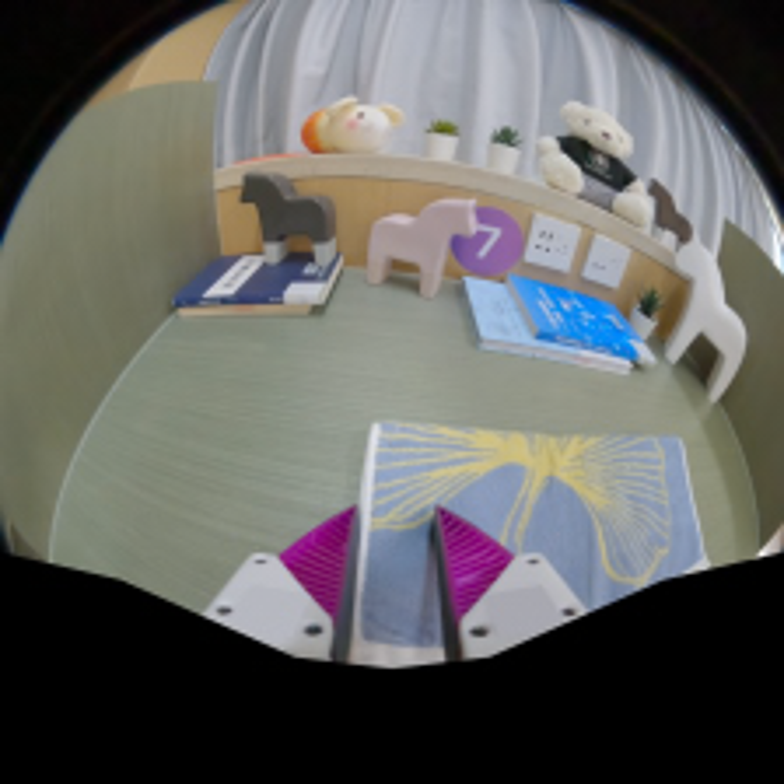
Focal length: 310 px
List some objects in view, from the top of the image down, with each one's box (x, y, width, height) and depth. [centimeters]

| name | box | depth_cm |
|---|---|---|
| small potted plant | [427, 119, 31, 42] | 39.9 |
| small potted plant | [486, 126, 36, 49] | 37.8 |
| dark gray horse figurine | [242, 172, 94, 94] | 34.6 |
| white horse figurine | [368, 200, 108, 98] | 36.3 |
| purple round sign | [452, 206, 73, 70] | 42.5 |
| white wall socket | [525, 214, 56, 59] | 40.0 |
| white wall socket | [581, 234, 49, 53] | 39.5 |
| dark blue book | [172, 252, 171, 63] | 36.3 |
| bright blue book | [508, 273, 132, 87] | 37.7 |
| light blue book | [466, 276, 164, 98] | 35.5 |
| blue yellow patterned cloth | [360, 424, 344, 224] | 18.5 |

